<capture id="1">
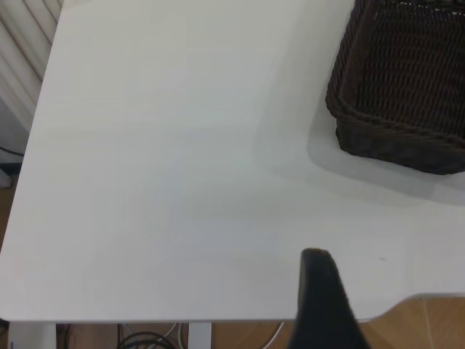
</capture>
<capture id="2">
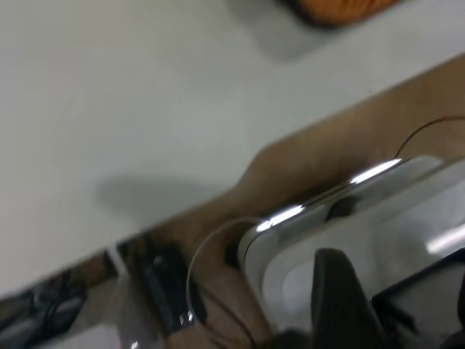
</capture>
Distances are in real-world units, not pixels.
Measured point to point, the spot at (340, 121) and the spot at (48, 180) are 1.061 m apart.
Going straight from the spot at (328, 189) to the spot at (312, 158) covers 0.108 m.
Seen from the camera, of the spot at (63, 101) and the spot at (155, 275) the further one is the spot at (155, 275).
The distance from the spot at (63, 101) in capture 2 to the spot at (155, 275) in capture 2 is 0.862 m.
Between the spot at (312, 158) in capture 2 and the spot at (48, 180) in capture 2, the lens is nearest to the spot at (48, 180) in capture 2.
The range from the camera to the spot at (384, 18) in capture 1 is 0.603 m.
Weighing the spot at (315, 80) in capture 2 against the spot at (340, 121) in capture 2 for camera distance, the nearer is the spot at (315, 80) in capture 2.
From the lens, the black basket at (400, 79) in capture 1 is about 0.556 m away.
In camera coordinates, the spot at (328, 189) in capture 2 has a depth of 1.350 m.
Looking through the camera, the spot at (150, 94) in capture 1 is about 0.589 m away.
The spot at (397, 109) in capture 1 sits 0.536 m from the camera.
